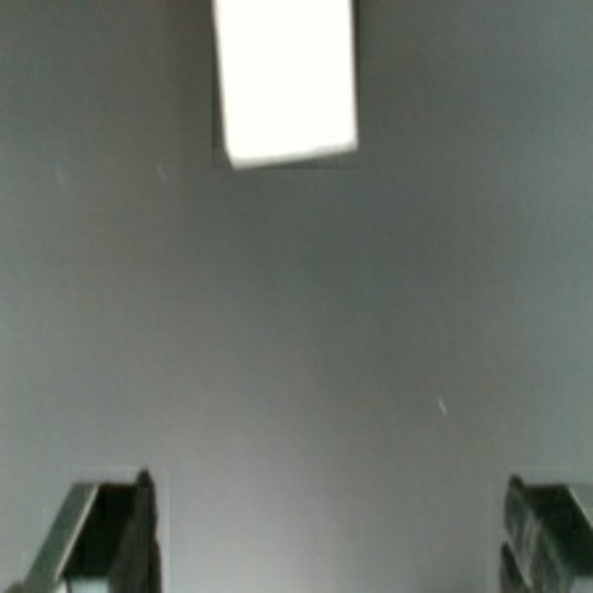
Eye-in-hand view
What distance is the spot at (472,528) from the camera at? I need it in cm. 14.2cm
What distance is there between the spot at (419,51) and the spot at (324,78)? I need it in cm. 4.1cm
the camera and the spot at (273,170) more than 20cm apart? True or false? false
